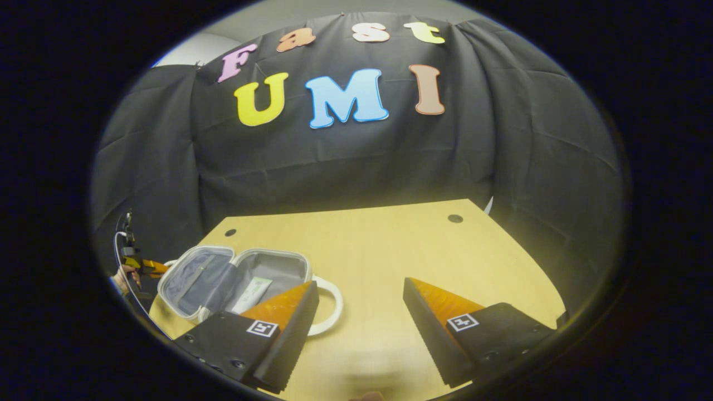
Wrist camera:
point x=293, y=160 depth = 32.3 inches
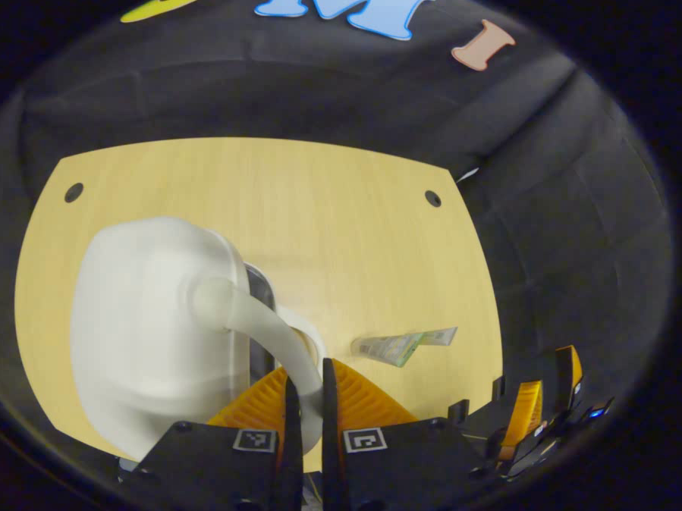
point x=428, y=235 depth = 25.3 inches
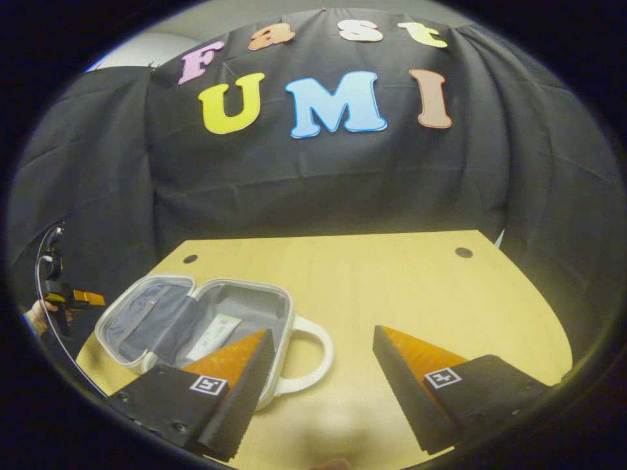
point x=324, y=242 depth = 26.4 inches
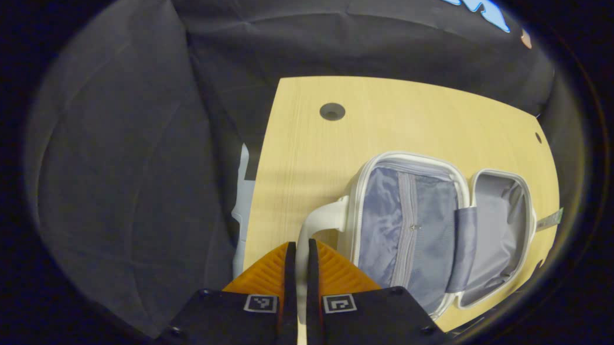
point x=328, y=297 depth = 2.8 inches
